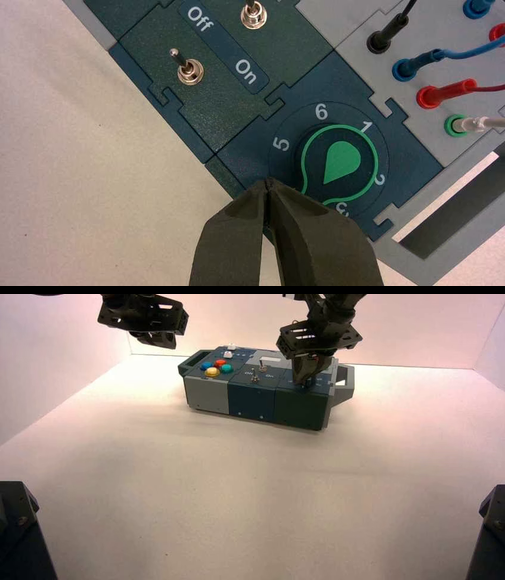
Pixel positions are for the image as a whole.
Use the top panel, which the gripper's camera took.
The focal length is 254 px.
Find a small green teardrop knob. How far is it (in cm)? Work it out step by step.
Pixel: (341, 162)
Opposite edges: (299, 166), (377, 160)
Size in the image = sqrt((377 - 299)^2 + (166 - 160)^2) = 78 px
True size ≈ 4.1 cm
Depth = focal length * true size / size in the image = 254 * 4.1 / 78 = 13.4 cm
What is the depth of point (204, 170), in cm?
24.7
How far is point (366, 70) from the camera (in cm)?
15.6
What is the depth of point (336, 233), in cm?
7.6
